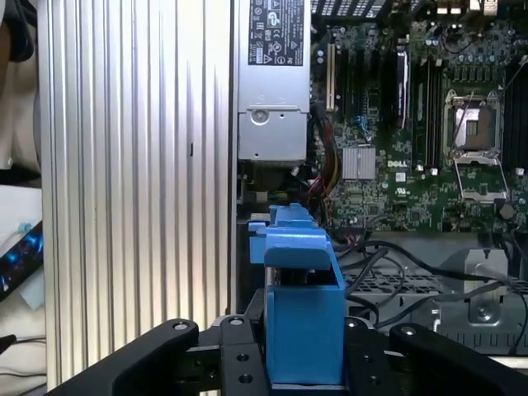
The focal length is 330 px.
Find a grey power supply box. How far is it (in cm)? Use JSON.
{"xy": [274, 29], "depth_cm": 29.5}
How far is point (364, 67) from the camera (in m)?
0.438
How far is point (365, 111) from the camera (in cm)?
44.1
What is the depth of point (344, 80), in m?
0.438
